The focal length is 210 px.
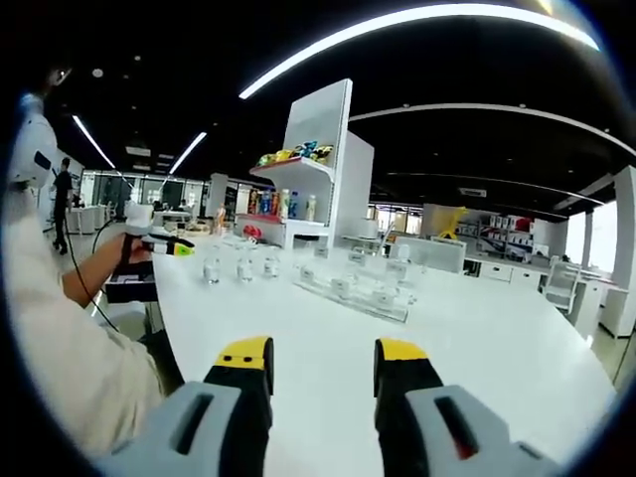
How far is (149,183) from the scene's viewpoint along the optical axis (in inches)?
173.03

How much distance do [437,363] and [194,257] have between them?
2.593 ft

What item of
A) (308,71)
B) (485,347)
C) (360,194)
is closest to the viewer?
(485,347)

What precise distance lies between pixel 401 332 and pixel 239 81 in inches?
131.30

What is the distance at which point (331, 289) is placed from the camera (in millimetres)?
505

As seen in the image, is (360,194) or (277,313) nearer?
(277,313)

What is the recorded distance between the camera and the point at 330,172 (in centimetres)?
132.2

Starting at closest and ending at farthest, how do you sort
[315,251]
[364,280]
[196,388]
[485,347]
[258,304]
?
1. [196,388]
2. [485,347]
3. [258,304]
4. [364,280]
5. [315,251]

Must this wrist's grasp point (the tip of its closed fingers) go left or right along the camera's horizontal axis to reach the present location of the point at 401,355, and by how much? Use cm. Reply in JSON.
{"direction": "right", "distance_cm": 2.4}

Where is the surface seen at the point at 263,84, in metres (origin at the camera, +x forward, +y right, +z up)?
(1.992, -0.768, 1.905)

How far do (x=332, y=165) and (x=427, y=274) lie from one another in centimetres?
91.6

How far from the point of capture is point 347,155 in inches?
132.36

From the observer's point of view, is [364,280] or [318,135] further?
[318,135]

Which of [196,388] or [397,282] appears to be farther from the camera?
[397,282]

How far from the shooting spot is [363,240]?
284.5 cm

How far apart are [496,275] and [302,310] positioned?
2.336m

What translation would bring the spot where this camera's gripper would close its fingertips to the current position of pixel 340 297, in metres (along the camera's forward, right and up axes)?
(0.359, 0.023, -0.084)

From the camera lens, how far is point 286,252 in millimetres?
1059

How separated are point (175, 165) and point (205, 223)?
5.373 metres

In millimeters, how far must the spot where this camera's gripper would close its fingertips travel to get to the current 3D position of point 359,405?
133

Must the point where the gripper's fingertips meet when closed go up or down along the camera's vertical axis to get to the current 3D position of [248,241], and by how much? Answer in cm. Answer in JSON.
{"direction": "up", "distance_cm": 4.1}

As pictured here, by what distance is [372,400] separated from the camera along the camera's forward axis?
0.585 ft

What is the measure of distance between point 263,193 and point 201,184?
5.761m

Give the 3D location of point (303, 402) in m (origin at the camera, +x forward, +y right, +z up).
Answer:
(0.170, -0.024, -0.172)

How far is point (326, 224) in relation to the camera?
1375mm

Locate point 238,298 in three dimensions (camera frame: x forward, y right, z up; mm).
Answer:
(413, -188, -128)

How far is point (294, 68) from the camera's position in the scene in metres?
1.708
